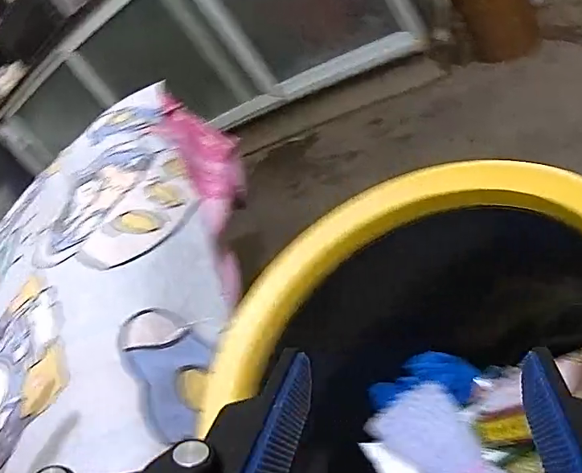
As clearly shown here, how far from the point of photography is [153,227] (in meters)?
0.497

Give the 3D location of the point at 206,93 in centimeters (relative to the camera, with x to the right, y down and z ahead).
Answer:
(-28.8, -45.0, 153.8)

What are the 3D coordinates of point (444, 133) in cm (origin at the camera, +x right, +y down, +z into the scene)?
(36.1, -24.8, 112.6)

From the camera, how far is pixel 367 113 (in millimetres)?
1394

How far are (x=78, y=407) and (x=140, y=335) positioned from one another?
79 mm

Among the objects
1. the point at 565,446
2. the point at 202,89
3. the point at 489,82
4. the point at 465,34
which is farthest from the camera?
the point at 202,89

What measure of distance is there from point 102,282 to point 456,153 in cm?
87.6

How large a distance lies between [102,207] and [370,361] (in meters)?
0.338

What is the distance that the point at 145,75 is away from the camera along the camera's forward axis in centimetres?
152.5

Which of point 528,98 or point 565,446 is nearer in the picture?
point 565,446

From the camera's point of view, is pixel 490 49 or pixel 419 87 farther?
pixel 419 87

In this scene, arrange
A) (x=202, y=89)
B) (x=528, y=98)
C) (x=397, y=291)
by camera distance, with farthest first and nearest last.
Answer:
(x=202, y=89) → (x=528, y=98) → (x=397, y=291)

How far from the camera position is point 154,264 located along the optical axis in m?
0.442

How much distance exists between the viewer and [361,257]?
327 mm

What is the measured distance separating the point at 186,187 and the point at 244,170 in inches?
40.24

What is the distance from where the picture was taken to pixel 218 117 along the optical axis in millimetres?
1602

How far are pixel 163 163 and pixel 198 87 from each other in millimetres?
975

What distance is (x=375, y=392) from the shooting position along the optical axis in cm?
36.5

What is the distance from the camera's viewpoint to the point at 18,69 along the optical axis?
1926 mm

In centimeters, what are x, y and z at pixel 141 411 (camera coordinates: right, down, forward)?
(-9.8, 10.6, 28.7)

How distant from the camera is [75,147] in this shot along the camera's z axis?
0.790 metres

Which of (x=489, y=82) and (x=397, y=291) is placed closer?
(x=397, y=291)

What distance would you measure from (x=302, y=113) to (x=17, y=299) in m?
1.147
